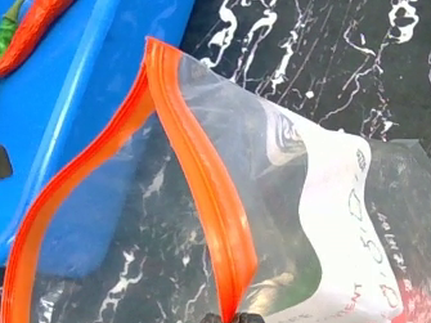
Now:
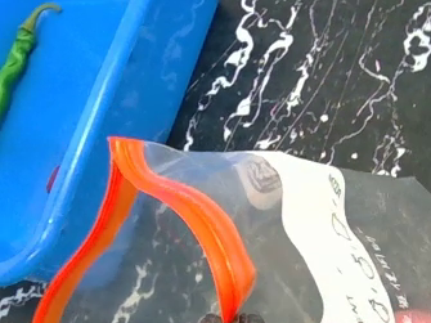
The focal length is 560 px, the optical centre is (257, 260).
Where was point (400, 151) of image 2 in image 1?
[387, 124]
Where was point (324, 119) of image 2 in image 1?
[310, 95]
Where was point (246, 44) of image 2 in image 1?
[229, 23]
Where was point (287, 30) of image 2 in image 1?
[271, 7]
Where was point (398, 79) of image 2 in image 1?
[383, 51]
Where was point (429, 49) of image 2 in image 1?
[414, 20]
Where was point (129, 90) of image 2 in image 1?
[108, 71]
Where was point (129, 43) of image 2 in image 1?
[105, 21]
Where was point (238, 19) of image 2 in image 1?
out of view
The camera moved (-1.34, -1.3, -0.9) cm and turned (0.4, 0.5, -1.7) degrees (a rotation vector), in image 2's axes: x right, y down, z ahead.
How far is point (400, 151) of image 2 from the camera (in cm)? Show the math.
In image 1: (387, 124)
Lens distortion: small
Corrected for the turn = (387, 124) rotated by (-0.4, -0.5, 1.7) degrees = (386, 132)
Parallax in y = 132 - 151 = -19 px
Pixels from centre = 132 - 260 = -128 px
Depth = (focal length × move down - pixels from centre × move ahead) / parallax = (560 × (-1.3) - (-128) × (-0.9)) / (-19) = (-728 - 115.2) / (-19) = -843.2 / (-19) = 44.4 cm
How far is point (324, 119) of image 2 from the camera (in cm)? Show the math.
In image 1: (310, 95)
Lens distortion: small
Corrected for the turn = (310, 95) rotated by (-0.4, -0.5, 1.7) degrees = (310, 101)
Parallax in y = 101 - 119 = -18 px
Pixels from centre = 101 - 260 = -159 px
Depth = (focal length × move down - pixels from centre × move ahead) / parallax = (560 × (-1.3) - (-159) × (-0.9)) / (-18) = (-728 - 143.1) / (-18) = -871.1 / (-18) = 48.4 cm
